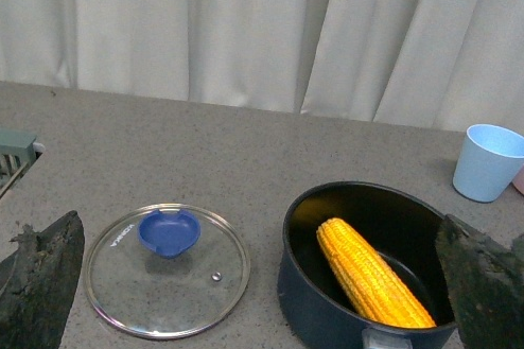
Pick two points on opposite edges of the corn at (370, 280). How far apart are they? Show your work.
Physical span ≈ 4.5 cm
Opposite edges: (350, 298), (388, 266)
Apparent span = √((388 - 350)² + (298 - 266)²) = 50 px
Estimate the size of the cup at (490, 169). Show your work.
Physical span ≈ 10.5 cm
Opposite edges: (481, 202), (503, 128)
Apparent span = √((503 - 481)² + (202 - 128)²) = 77 px
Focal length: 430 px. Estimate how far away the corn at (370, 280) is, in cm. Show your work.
Distance from the camera = focal length · physical span / apparent span = 430 · 4.5 / 50 = 38.7 cm
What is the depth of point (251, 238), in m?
0.486
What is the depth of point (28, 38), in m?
0.722
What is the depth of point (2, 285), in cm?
7.2
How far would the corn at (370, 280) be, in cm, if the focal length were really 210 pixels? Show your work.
Distance from the camera = focal length · physical span / apparent span = 210 · 4.5 / 50 = 18.9 cm
